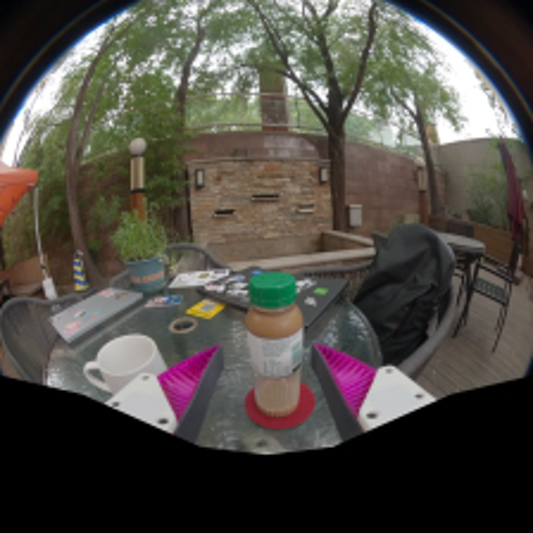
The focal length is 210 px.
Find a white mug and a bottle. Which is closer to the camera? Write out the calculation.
White mug: at (120, 360), depth: about 21.9 cm
Bottle: at (274, 324), depth: about 16.9 cm
Compare the depths: 16.9 < 21.9
Closer: bottle
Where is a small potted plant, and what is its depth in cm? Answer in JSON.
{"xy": [141, 246], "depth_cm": 60.2}
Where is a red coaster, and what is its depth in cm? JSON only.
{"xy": [305, 405], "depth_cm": 21.6}
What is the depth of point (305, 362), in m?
0.300
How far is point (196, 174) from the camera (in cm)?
314.9
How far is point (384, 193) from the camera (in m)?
4.226
